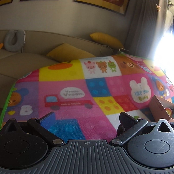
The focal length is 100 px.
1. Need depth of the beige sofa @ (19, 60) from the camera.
75 cm.
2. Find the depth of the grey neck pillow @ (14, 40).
87 cm.
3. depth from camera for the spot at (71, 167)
4 cm.
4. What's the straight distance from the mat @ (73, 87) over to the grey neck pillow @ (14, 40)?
111 cm.
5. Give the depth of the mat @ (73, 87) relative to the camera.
39 cm.
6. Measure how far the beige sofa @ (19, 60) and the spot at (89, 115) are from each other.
85 cm.
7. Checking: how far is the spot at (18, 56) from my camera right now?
83 cm.
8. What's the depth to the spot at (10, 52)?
88 cm.
